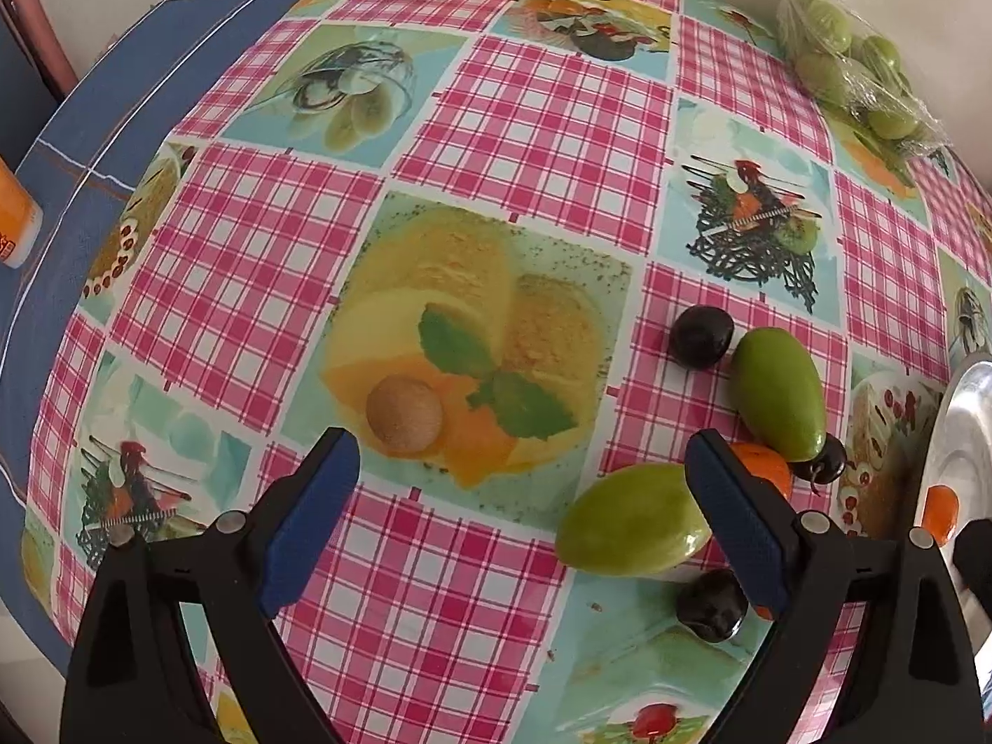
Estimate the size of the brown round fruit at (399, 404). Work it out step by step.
Real span ≈ 2.7 cm
Edges: (384, 378), (425, 449)
Span in the image = √((425 - 384)² + (449 - 378)²) = 82 px
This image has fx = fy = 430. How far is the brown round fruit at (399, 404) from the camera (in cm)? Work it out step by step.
Distance = focal length · real span / span in the image = 430 · 2.7 / 82 = 14.2 cm
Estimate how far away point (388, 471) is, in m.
0.144
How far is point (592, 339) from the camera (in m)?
0.168
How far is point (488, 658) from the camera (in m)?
0.121
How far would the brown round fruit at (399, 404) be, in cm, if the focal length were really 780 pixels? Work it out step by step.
Distance = focal length · real span / span in the image = 780 · 2.7 / 82 = 25.7 cm
